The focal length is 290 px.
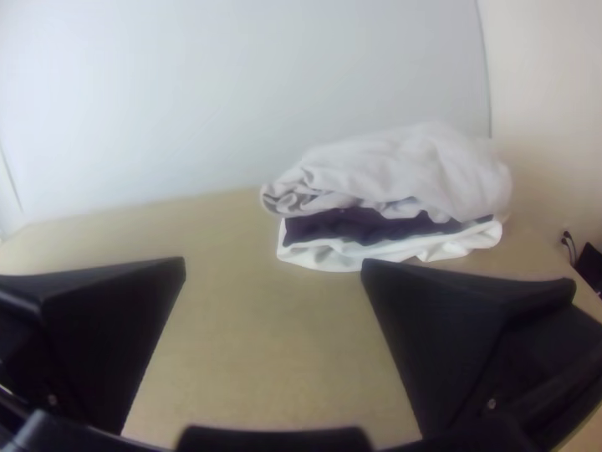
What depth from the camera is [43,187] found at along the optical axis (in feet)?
2.494

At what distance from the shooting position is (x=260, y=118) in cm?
68.0

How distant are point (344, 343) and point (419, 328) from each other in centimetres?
16.4

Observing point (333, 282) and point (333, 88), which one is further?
point (333, 88)

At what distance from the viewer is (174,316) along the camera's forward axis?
0.273 metres

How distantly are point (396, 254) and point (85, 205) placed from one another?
996 mm

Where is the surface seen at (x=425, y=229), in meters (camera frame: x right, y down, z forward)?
(0.130, 0.007, 0.282)

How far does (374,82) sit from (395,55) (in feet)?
0.299

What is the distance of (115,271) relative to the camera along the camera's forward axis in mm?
66

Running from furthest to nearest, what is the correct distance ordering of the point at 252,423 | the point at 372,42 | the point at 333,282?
the point at 372,42 > the point at 333,282 > the point at 252,423

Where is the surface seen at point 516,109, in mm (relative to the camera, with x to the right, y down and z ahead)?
(675, -325, 642)

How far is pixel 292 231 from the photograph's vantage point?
1.143 feet

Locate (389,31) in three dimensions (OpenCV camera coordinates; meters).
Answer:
(0.231, -0.467, 0.564)

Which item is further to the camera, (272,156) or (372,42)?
(272,156)

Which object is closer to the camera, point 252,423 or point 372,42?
point 252,423

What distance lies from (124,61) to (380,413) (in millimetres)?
884

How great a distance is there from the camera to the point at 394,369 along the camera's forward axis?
0.191 metres

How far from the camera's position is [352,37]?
0.576 meters

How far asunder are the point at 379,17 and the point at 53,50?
0.990 meters

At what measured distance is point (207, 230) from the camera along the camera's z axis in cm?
43.6

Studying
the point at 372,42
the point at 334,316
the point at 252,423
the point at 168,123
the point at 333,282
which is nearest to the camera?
the point at 252,423

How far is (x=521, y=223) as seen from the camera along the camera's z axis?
302mm

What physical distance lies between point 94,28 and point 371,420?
99.8cm
